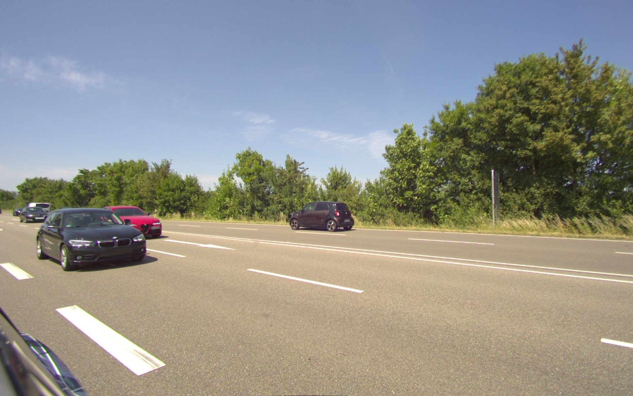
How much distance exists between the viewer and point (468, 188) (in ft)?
64.7

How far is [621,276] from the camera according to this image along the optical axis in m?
6.15

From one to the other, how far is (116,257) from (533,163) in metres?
20.4

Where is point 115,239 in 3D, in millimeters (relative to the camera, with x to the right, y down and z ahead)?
(-5297, 1124, 8882)

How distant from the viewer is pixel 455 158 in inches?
790

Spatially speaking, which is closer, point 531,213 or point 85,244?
point 85,244

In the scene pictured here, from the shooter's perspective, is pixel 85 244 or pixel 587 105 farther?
pixel 587 105

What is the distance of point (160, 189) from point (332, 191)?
26.0 meters

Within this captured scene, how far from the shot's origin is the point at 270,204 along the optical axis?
30557 millimetres

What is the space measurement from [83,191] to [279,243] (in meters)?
71.0

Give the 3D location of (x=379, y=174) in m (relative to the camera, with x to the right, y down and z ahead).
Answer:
(4.83, -1.58, 23.34)

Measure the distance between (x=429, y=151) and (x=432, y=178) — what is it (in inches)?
68.9

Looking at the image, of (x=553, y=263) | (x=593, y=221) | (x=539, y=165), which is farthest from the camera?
(x=539, y=165)

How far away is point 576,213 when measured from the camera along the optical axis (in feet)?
52.6

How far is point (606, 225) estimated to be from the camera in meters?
14.9

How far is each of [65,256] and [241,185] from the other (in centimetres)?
2416

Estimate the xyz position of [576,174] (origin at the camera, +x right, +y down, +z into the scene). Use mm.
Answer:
(12918, -1083, 16072)

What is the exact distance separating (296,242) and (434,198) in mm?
13984

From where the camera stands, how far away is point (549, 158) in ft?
54.5

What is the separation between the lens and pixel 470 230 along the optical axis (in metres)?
17.0

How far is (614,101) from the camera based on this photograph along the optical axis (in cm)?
1541

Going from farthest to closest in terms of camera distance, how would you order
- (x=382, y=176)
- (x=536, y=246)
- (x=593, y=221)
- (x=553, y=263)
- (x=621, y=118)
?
(x=382, y=176) > (x=593, y=221) > (x=621, y=118) > (x=536, y=246) > (x=553, y=263)

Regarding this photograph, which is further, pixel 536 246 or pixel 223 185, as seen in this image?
pixel 223 185
